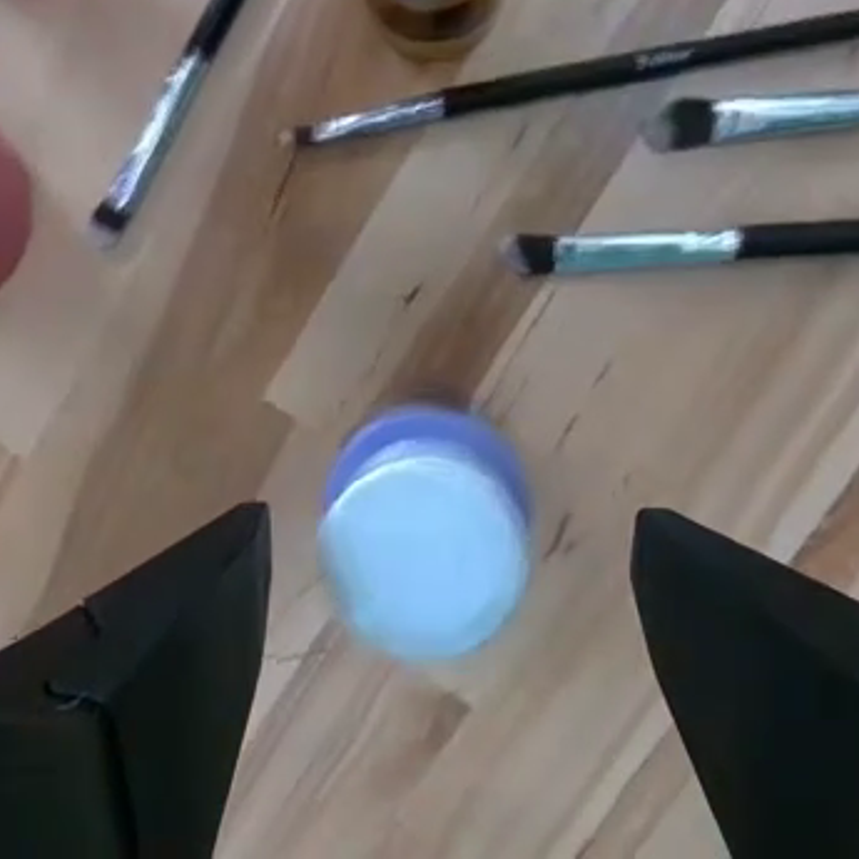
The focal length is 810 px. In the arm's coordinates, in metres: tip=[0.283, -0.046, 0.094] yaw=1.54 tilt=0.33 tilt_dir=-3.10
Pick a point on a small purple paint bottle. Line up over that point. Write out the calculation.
Small purple paint bottle: at (427, 534)
Spot straight below the gripper: (456, 558)
Error right in the image: about -0.004 m
Error up in the image: about 0.004 m
Image right, in the arm's axes = (cos(yaw), sin(yaw)) = (cos(1.54), sin(1.54)) = (0.031, 1.000)
Image up, in the arm's axes = (-sin(yaw), cos(yaw)) = (-1.000, 0.031)
Move = error right * image right + error up * image up = -0.004 * (0.031, 1.000) + 0.004 * (-1.000, 0.031) = (-0.004, -0.004) m
Goal = tip + move = (0.283, -0.046) + (-0.004, -0.004) = (0.279, -0.050) m
Length of the move = sqrt((-0.004)^2 + (-0.004)^2) = 0.006 m
Already lined up (within 0.02 m)? 0.006 < 0.02, so yes
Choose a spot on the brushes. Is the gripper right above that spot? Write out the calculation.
Brushes: at (822, 245)
Spot straight below the gripper: (456, 558)
Error right in the image: about 0.089 m
Error up in the image: about 0.057 m
Image right, in the arm's axes = (cos(yaw), sin(yaw)) = (cos(1.54), sin(1.54)) = (0.031, 1.000)
Image up, in the arm's axes = (-sin(yaw), cos(yaw)) = (-1.000, 0.031)
Move = error right * image right + error up * image up = 0.089 * (0.031, 1.000) + 0.057 * (-1.000, 0.031) = (-0.054, 0.091) m
Goal = tip + move = (0.283, -0.046) + (-0.054, 0.091) = (0.229, 0.045) m
Length of the move = sqrt((-0.054)^2 + 0.091^2) = 0.106 m
Lined up (within 0.02 m)? 0.106 >= 0.02, so no
